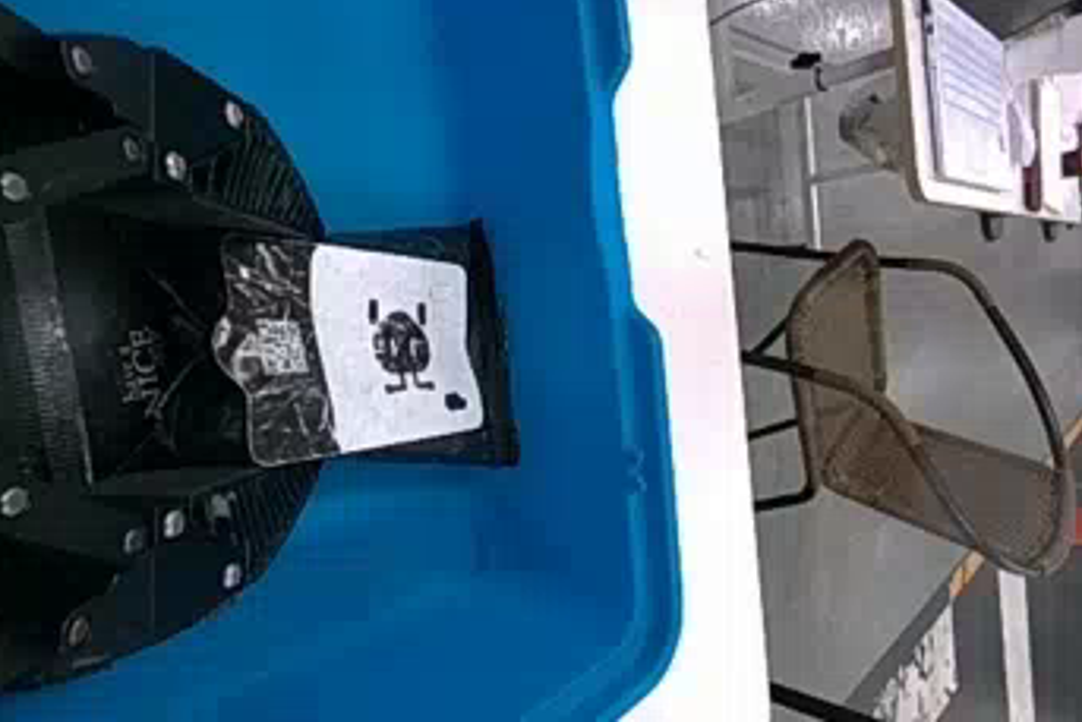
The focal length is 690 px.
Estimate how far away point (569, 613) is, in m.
0.236
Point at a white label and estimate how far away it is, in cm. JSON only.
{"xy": [386, 297], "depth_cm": 20.7}
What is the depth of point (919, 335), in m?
3.164
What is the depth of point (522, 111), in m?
0.240
